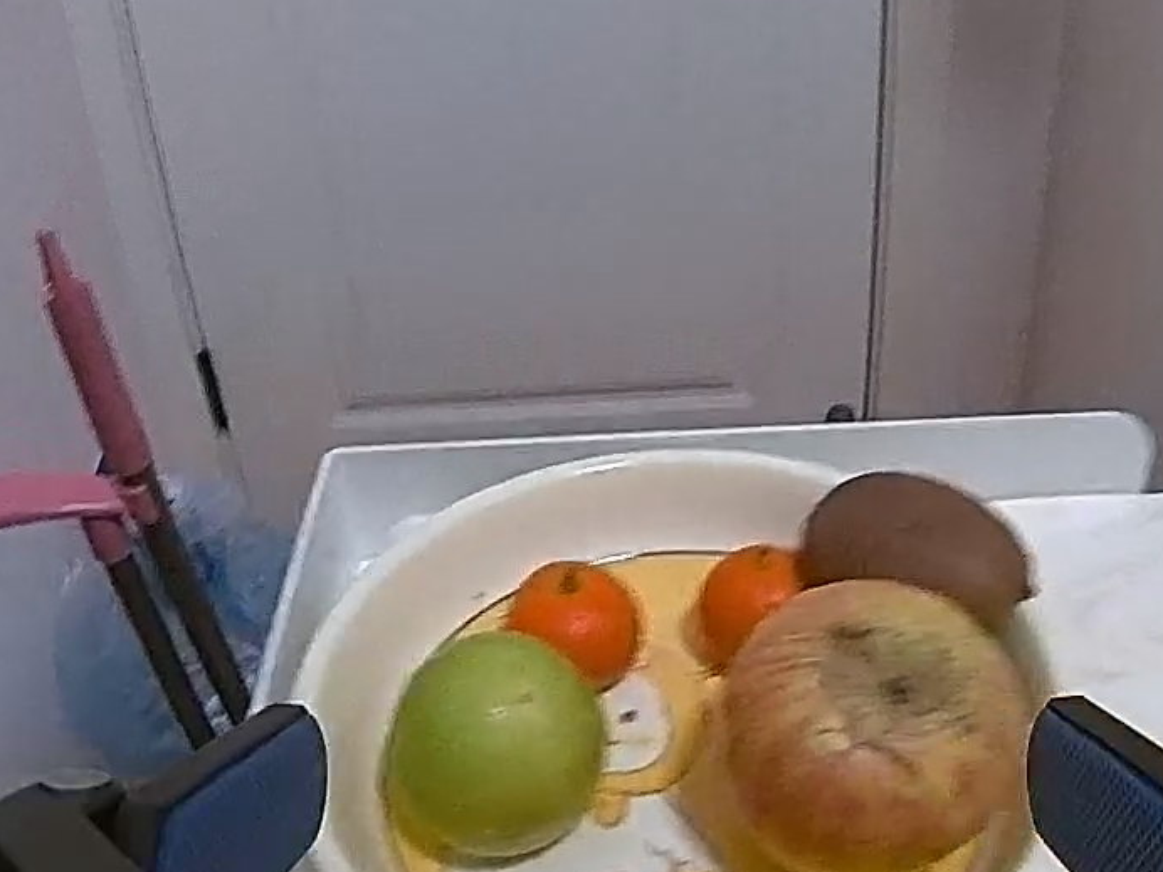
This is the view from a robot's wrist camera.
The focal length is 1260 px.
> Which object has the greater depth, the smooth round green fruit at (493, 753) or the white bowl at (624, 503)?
white bowl
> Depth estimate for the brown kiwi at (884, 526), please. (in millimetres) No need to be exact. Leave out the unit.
332
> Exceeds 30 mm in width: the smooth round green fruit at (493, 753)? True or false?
true
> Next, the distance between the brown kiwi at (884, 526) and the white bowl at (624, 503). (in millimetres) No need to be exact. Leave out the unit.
96
